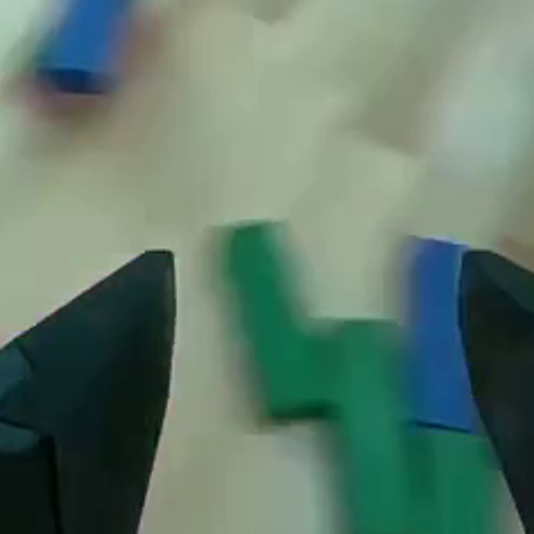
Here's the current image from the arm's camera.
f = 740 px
Q: What's the actual width across the green block @ [286, 354]?
A: 0.9 inches
Q: Sanity check: how long is the green block @ [286, 354] really?
A: 2.9 inches
Q: What's the distance to the green block @ [286, 354] from the camera position?
A: 10.2 inches
Q: Now find how far the green block @ [286, 354] is from the blue block @ [442, 401].
A: 2.2 inches
